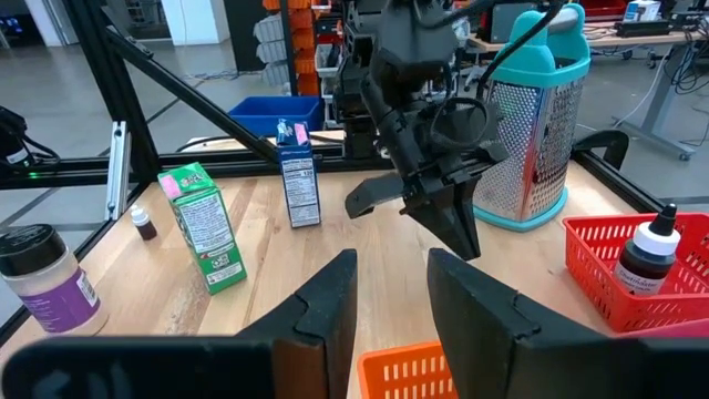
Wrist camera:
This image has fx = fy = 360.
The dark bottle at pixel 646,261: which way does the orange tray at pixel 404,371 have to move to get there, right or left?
Right.
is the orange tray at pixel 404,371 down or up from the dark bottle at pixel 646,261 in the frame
Down.
